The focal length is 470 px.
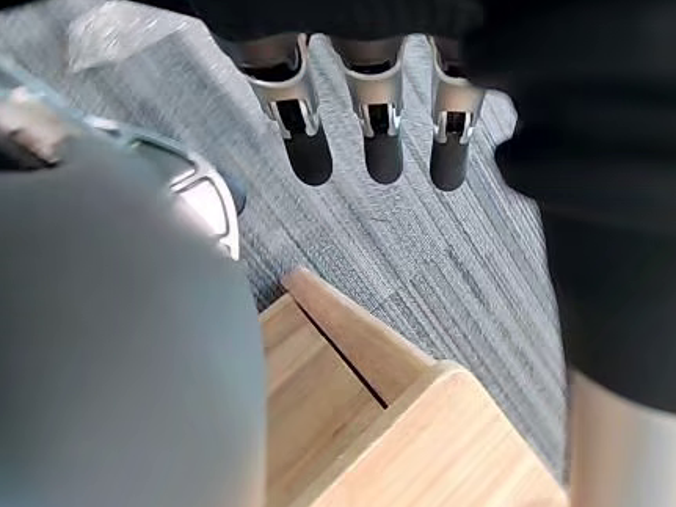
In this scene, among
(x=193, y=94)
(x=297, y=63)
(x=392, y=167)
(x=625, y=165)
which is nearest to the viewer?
(x=625, y=165)

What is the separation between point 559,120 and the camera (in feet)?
0.193

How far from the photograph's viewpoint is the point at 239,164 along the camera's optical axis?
690 mm

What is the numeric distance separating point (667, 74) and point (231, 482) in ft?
0.478

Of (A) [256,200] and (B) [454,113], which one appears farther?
(A) [256,200]

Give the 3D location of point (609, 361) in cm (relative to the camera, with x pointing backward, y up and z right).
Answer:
(-6.6, -1.6, 4.0)

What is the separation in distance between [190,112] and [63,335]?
592 mm

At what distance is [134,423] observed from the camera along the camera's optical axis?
4.86 inches

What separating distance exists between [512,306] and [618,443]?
0.903 meters

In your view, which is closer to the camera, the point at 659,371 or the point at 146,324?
the point at 659,371

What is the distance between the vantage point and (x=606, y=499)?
0.257ft

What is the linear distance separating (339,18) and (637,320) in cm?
6.9

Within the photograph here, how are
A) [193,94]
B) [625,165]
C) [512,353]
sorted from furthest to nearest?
1. [512,353]
2. [193,94]
3. [625,165]

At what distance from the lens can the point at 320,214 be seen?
2.451 feet

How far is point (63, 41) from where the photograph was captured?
1.976 ft

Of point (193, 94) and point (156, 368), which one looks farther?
point (193, 94)

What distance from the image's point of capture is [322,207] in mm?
745

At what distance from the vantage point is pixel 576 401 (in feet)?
0.256

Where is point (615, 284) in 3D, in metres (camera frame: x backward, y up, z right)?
(-0.061, -0.004, 0.038)

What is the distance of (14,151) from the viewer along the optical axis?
0.140 m

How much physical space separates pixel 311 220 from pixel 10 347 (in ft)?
2.088

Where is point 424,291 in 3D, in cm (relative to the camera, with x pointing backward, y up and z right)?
(-84.0, -6.7, 15.6)

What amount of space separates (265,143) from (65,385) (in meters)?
0.614
